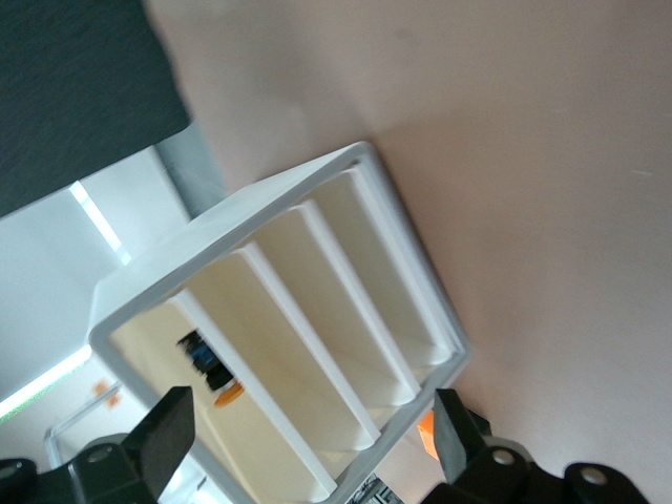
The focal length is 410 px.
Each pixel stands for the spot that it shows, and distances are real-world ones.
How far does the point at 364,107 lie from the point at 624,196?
0.738 feet

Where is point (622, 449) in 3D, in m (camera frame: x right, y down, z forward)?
(0.268, 0.183, 0.382)

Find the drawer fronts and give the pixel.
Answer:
[316, 335]

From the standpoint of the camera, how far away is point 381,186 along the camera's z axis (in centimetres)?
40.3

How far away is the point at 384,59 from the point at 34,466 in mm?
332

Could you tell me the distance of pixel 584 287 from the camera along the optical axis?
310 mm

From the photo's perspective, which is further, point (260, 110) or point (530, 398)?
point (260, 110)

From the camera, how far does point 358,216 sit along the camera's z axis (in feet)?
1.455

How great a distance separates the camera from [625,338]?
30.8 cm

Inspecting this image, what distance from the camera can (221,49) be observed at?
0.514m

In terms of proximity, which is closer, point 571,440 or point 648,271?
point 648,271

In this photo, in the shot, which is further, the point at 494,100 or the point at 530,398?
the point at 530,398

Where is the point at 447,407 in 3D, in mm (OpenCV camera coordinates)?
(36, 50, 133)

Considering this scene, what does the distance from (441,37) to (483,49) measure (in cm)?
3.4

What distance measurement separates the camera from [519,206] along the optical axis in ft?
1.028

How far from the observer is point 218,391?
0.386 metres

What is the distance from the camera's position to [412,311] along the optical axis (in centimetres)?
47.5

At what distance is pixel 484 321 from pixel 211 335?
27.7 cm
